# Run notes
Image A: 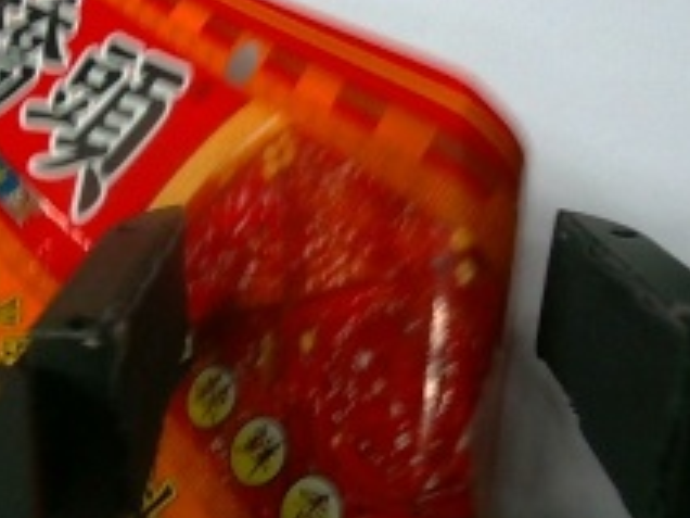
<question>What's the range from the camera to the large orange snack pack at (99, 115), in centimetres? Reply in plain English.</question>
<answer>The scene depth at the large orange snack pack at (99, 115) is 12.9 cm.</answer>
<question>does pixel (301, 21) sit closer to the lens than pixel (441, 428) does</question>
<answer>no</answer>
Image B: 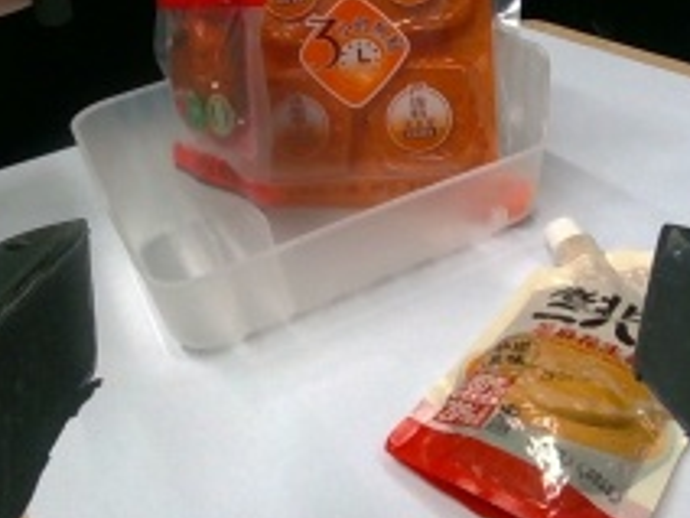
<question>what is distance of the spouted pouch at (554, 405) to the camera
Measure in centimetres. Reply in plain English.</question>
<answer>The depth of the spouted pouch at (554, 405) is 27.3 cm.</answer>
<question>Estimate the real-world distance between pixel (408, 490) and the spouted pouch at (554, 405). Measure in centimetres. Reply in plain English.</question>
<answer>A straight line from pixel (408, 490) to the spouted pouch at (554, 405) would be 6.3 cm long.</answer>
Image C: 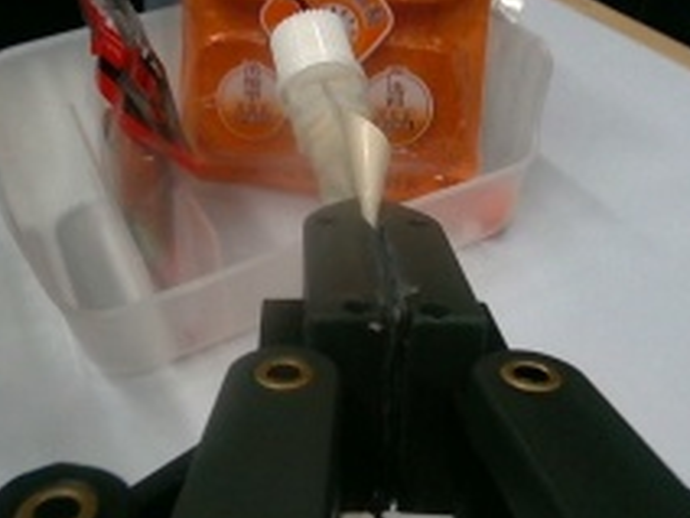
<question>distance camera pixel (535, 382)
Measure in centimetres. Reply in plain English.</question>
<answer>The distance from the camera to pixel (535, 382) is 7.5 cm.</answer>
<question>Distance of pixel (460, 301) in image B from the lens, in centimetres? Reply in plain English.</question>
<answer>Measured from the camera, pixel (460, 301) in image B is 35.8 cm away.</answer>
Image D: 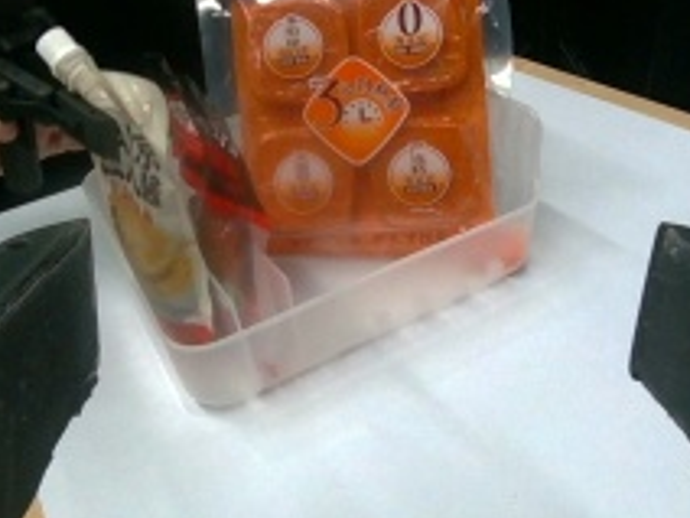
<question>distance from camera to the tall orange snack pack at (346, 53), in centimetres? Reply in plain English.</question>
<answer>In this image, the depth of the tall orange snack pack at (346, 53) is roughly 40.4 cm.</answer>
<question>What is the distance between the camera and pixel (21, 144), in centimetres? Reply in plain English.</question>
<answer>In camera coordinates, pixel (21, 144) has a depth of 41.2 cm.</answer>
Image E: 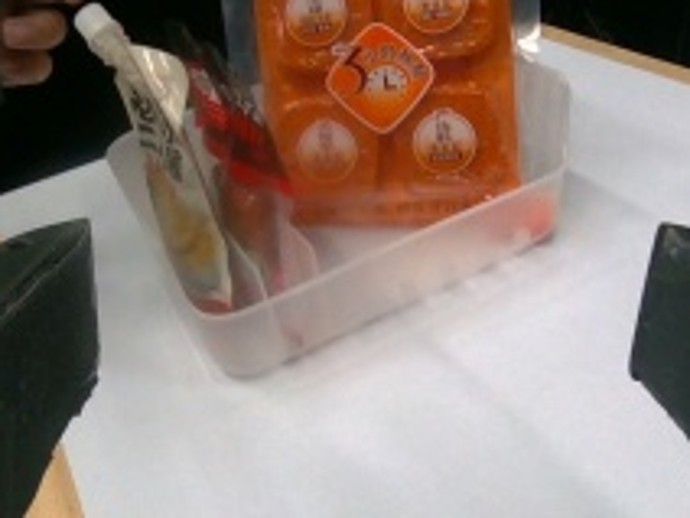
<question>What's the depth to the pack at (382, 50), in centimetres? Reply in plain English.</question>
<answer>Measured from the camera, the pack at (382, 50) is 40.0 cm away.</answer>
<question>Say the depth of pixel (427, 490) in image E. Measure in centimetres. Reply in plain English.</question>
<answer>Along the camera's viewing axis, pixel (427, 490) in image E is 30.2 cm out.</answer>
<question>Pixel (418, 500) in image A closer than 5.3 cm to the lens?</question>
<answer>no</answer>
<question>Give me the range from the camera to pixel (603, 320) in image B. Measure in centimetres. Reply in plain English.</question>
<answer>Relative to the camera, pixel (603, 320) in image B sits at a depth of 31.2 cm.</answer>
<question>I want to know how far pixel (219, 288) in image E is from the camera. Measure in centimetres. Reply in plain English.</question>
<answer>In camera coordinates, pixel (219, 288) in image E has a depth of 35.4 cm.</answer>
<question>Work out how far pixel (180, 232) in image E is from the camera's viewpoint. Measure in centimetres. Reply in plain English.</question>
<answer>Measured from the camera, pixel (180, 232) in image E is 35.5 cm away.</answer>
